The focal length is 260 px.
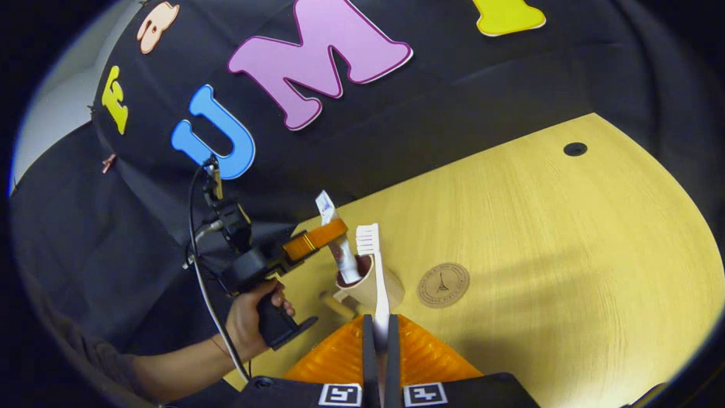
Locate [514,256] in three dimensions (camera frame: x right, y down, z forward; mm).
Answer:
(219, 85, 304)

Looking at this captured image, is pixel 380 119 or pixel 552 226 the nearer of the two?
pixel 552 226

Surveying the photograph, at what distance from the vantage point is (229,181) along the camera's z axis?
0.76m

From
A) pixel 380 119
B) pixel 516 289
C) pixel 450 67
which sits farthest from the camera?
pixel 380 119

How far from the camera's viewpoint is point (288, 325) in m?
0.26

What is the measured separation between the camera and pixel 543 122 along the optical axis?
46.6 cm

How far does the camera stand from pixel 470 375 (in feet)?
0.21

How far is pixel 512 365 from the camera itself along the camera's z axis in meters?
0.18

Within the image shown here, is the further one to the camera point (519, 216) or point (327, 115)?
point (327, 115)

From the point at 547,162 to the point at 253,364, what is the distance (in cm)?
81.6

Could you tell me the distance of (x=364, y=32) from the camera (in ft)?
1.26

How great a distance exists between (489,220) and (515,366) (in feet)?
0.92

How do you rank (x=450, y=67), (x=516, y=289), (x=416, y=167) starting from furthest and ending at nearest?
(x=416, y=167)
(x=450, y=67)
(x=516, y=289)

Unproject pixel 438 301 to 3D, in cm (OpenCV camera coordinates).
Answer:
(11.1, 16.3, 32.9)

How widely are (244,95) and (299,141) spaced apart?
0.671 feet

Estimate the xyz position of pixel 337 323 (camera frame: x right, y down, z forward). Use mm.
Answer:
(-48, 248, 410)

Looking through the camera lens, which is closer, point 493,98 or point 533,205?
point 533,205

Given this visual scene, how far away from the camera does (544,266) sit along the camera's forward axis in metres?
0.26

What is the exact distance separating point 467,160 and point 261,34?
607 mm

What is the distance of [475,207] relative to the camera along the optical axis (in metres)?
0.44

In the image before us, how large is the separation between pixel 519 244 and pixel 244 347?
40.8 centimetres

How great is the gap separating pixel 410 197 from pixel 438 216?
142 millimetres

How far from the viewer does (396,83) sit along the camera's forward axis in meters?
0.47
